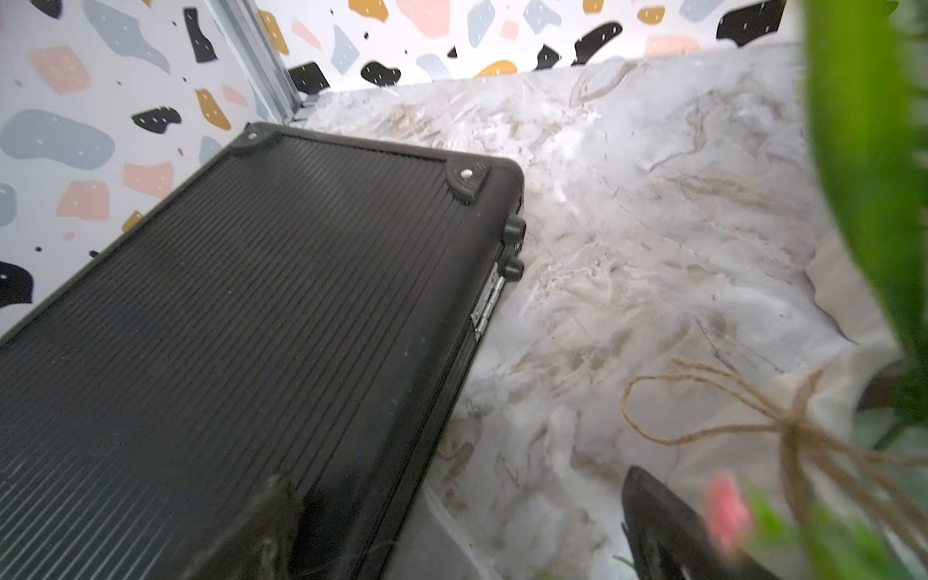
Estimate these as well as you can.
Q1. From the tips of the fingers, how far is it to the black case at (262,339)? Report lengths in cm. Leave out the unit.
A1. 9.6

